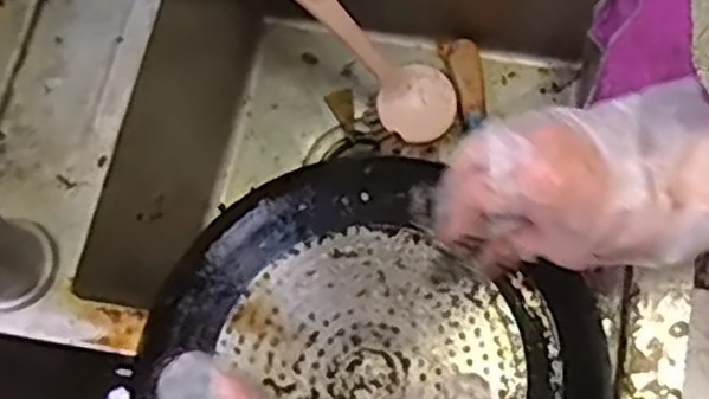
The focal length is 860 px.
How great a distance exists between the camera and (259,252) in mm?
477

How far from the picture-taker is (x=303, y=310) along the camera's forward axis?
46.2 cm

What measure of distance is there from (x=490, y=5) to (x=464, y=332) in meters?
0.348

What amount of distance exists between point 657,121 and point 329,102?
399 millimetres

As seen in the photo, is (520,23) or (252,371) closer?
(252,371)

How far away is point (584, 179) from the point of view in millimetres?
381

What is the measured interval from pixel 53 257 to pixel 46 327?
41mm

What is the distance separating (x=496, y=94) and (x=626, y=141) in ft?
1.118

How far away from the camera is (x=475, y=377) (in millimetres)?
440

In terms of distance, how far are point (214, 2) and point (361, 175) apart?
1.040 ft

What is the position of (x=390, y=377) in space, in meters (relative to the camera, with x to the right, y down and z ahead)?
(0.019, 0.090, 0.446)

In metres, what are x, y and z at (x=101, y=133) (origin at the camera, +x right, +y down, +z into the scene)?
(-0.155, -0.042, 0.569)

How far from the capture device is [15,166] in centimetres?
57.1

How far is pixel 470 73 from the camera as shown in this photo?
28.34 inches

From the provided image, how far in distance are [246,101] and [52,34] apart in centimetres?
19.6

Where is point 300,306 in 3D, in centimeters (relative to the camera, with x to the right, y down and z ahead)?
(-2.7, 5.5, 46.3)

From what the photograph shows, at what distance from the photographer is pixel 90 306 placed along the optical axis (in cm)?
53.9

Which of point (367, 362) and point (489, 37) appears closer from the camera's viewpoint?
point (367, 362)

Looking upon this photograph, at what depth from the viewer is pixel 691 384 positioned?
18.96 inches

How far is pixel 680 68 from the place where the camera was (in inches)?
19.52
